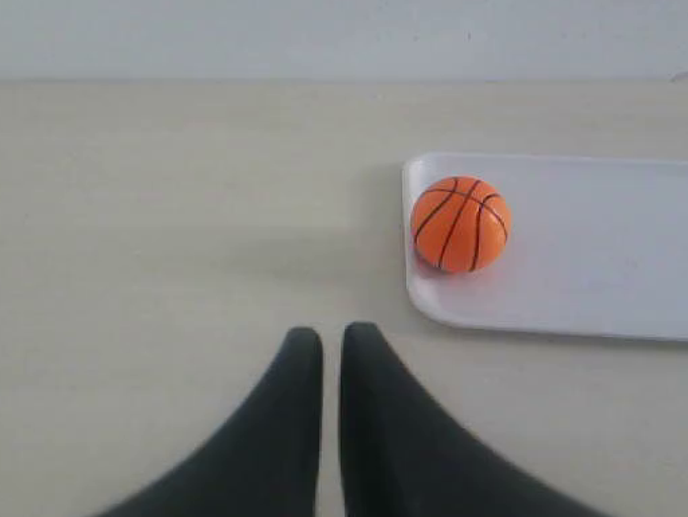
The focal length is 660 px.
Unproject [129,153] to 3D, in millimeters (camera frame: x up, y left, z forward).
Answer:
(88, 180, 548)

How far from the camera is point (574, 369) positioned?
1.190 feet

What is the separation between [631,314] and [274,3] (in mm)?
422

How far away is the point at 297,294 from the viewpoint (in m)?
0.409

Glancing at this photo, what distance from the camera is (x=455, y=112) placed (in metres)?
0.619

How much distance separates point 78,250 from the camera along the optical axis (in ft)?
1.450

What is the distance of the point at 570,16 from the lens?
2.065 feet

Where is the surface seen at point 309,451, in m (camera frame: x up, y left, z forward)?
(-0.022, 0.004, 0.078)

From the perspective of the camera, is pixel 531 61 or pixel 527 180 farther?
pixel 531 61

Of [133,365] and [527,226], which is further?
[527,226]

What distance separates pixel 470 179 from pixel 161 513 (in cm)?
36.2

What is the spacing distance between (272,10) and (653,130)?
1.194 feet

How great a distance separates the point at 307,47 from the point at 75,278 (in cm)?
34.3

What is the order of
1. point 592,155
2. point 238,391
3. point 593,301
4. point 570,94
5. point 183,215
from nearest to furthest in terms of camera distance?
point 238,391 → point 593,301 → point 183,215 → point 592,155 → point 570,94

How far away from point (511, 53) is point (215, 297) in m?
0.416

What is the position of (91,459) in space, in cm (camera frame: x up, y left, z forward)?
(-9.4, 11.8, 31.4)

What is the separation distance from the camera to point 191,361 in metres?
0.364

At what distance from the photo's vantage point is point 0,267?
0.427 m

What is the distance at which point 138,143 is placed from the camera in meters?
0.564

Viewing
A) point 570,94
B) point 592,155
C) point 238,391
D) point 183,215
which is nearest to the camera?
point 238,391

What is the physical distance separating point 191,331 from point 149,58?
37.5 cm

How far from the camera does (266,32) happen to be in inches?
24.95

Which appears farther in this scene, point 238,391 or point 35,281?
point 35,281
